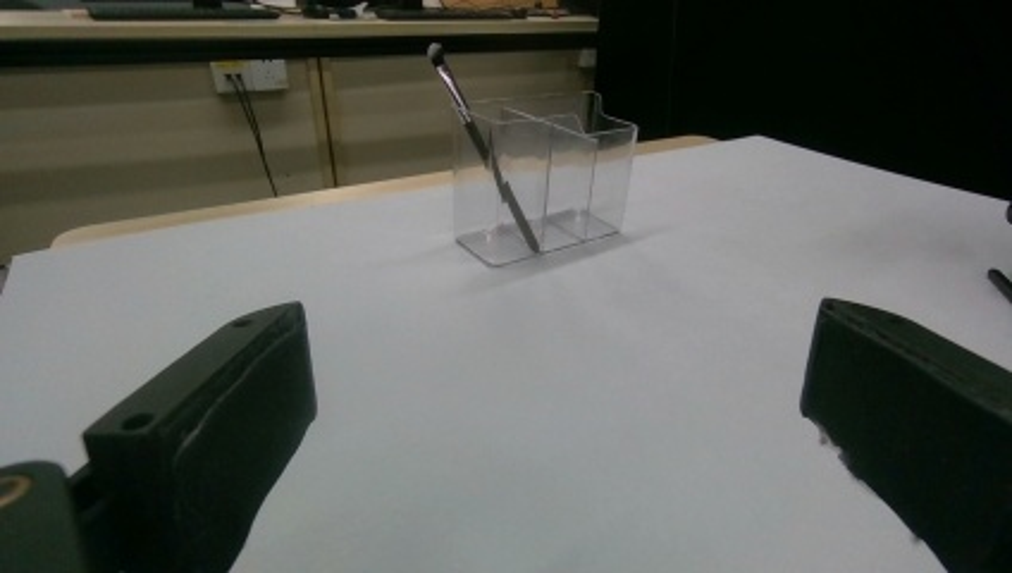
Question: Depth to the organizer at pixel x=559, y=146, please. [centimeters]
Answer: I'd estimate 34.2 cm.

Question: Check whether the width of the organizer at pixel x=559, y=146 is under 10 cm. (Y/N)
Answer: N

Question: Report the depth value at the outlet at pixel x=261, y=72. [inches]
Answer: Depth: 50.2 in.

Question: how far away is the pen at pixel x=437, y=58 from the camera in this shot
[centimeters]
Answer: Close to 33.5 cm.

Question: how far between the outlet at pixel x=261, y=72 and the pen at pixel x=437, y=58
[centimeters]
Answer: approx 116.0 cm

